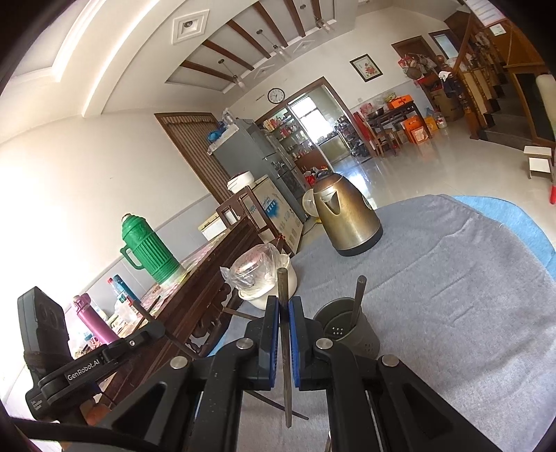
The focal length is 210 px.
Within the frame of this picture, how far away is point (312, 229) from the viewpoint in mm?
2619

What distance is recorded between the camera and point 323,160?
408.4 cm

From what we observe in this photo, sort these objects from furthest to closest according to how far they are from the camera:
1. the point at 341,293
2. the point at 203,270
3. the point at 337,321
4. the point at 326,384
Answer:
the point at 203,270 > the point at 341,293 > the point at 337,321 > the point at 326,384

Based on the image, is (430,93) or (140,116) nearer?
(140,116)

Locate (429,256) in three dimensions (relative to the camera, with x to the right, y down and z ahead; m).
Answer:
(0.306, 0.021, 0.363)

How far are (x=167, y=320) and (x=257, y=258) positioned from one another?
12.28 inches

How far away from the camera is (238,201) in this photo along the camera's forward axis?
1.67 meters

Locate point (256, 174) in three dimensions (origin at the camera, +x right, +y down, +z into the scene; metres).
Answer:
(-0.339, -0.974, 2.816)

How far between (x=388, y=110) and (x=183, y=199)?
3556 mm

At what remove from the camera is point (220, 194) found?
2627mm

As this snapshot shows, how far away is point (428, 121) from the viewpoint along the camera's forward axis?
271.0cm

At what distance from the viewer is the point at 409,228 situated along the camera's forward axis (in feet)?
1.58

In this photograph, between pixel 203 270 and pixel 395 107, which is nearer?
pixel 203 270

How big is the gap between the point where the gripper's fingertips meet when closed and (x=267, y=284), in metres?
0.41

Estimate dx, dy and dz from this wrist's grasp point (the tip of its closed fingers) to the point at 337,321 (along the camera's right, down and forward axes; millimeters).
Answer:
(87, 81, 178)

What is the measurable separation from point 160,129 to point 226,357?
2935 millimetres

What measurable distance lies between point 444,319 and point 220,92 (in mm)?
4208

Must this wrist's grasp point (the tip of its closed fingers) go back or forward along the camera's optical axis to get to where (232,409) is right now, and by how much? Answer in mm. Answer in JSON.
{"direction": "back", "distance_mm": 78}

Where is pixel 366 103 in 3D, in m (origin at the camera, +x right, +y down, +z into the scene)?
(1.668, -2.796, 3.269)

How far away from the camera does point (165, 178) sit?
6.368 ft

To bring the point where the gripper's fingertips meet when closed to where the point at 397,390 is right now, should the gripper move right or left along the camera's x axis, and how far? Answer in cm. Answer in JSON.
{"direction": "right", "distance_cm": 3.9}

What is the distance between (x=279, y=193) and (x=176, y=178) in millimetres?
1276

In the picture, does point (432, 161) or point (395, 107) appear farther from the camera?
point (395, 107)

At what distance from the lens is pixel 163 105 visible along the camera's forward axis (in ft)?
7.14

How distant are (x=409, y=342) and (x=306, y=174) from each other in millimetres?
4059

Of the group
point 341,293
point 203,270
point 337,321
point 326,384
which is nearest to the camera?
point 326,384

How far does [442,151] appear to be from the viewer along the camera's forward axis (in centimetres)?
200.5
